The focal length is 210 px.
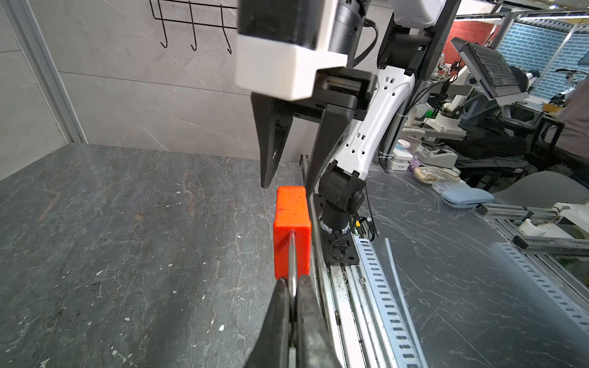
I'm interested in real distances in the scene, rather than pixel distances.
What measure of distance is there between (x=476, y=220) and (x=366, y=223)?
0.333 meters

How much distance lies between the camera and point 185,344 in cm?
28.2

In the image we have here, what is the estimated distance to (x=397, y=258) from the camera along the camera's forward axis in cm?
44.0

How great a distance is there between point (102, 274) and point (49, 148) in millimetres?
493

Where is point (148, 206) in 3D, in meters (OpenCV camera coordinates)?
(-0.329, 0.068, 0.467)

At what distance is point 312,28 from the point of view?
7.8 centimetres

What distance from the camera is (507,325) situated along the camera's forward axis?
356 mm

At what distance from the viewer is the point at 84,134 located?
26.32 inches

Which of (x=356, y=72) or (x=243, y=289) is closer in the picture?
(x=356, y=72)

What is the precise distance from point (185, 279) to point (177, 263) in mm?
37

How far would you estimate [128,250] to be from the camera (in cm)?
37.8

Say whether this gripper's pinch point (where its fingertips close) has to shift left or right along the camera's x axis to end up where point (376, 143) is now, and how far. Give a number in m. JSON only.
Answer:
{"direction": "right", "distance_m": 0.155}

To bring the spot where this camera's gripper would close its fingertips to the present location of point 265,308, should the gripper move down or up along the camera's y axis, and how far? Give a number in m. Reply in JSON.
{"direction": "down", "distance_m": 0.150}

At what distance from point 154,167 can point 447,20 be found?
0.716 m

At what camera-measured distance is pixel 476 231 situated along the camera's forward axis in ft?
1.767

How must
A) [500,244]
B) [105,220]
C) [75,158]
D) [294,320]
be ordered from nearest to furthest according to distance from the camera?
[294,320]
[105,220]
[500,244]
[75,158]

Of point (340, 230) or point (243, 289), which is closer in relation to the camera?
point (243, 289)

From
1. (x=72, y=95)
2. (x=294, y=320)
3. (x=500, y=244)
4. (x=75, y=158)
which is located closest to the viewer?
(x=294, y=320)

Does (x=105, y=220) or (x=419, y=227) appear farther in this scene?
(x=419, y=227)

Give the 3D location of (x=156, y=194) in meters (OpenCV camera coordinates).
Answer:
(-0.333, 0.046, 0.501)

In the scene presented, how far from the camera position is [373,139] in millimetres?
374

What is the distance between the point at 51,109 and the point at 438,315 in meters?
1.049

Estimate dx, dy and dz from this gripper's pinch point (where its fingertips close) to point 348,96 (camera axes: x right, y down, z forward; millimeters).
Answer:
(41, -104, 58)

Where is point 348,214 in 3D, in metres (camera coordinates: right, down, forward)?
(0.115, 0.080, 0.439)

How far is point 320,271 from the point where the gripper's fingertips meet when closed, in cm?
33.1

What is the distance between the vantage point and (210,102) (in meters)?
0.647

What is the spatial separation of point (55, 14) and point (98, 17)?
4.00 inches
